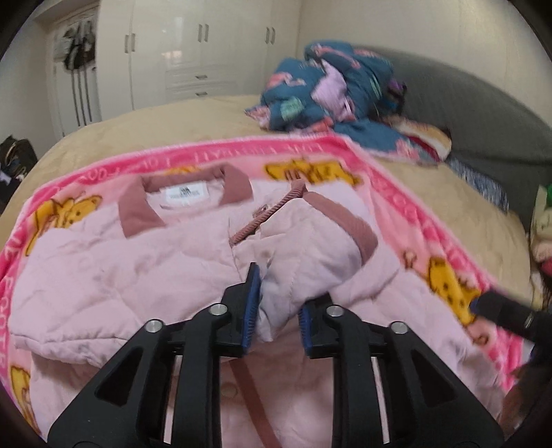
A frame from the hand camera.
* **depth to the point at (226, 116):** 90.2cm
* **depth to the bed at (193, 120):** 83.3cm
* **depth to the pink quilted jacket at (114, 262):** 16.3cm
